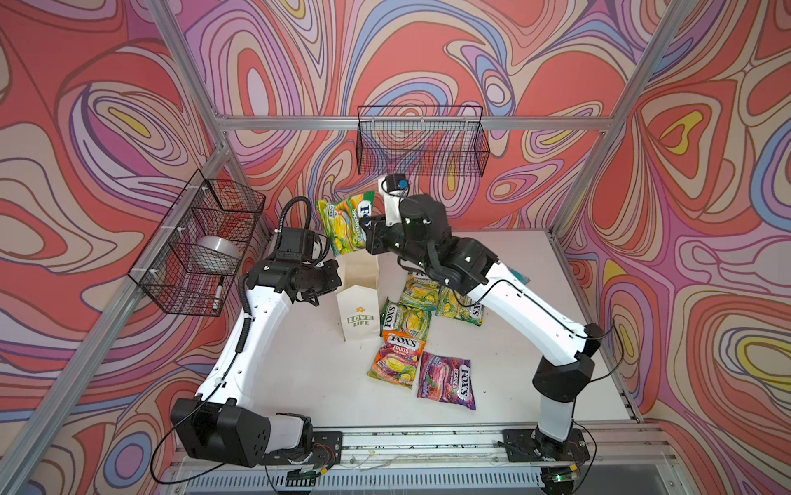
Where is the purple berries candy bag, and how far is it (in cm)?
(444, 379), 82.7 cm
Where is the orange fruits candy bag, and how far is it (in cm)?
(396, 359), 85.9 cm
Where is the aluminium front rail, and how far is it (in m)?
(355, 448), 0.758 m
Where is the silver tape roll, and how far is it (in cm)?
(217, 243), 75.2 cm
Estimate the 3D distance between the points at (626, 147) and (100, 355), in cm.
136.8
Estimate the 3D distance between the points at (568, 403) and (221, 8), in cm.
111.3
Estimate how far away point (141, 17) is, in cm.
67.3
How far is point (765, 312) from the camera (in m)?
0.553
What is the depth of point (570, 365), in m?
0.450
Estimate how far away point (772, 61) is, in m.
0.540
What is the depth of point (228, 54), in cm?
79.9
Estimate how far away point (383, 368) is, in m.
0.847
